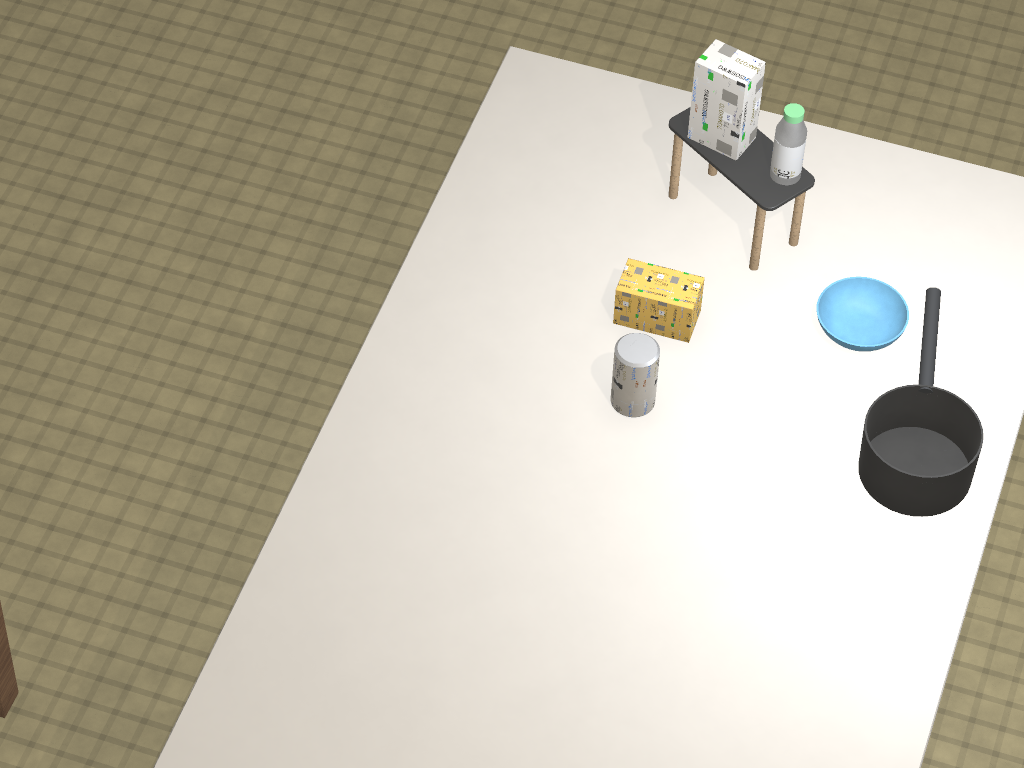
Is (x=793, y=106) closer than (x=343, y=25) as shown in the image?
Yes

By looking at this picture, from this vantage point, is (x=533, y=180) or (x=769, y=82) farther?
(x=769, y=82)

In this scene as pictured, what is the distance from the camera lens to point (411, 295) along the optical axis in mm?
4302

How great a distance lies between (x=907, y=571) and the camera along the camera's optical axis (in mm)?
3996

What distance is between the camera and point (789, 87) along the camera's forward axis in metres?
5.54

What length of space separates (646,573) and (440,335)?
52.6cm

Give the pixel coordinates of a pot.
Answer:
(920,438)

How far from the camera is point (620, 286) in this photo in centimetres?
422.0

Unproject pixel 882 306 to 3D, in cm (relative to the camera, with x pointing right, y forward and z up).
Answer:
(56.2, 429.2, 11.8)

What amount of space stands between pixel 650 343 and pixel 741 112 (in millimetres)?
390

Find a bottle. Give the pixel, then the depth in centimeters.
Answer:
[789, 146], 419.2 centimeters

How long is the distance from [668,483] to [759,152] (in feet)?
1.84

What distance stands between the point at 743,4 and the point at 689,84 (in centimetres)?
25.9

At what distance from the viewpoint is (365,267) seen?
521.3 cm

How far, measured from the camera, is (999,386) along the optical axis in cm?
421.6

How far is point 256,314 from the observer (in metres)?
5.13

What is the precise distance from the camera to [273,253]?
17.156ft

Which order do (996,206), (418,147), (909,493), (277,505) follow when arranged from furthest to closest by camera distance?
(418,147)
(277,505)
(996,206)
(909,493)

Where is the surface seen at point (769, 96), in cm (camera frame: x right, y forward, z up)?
(50.2, 552.2, 56.1)
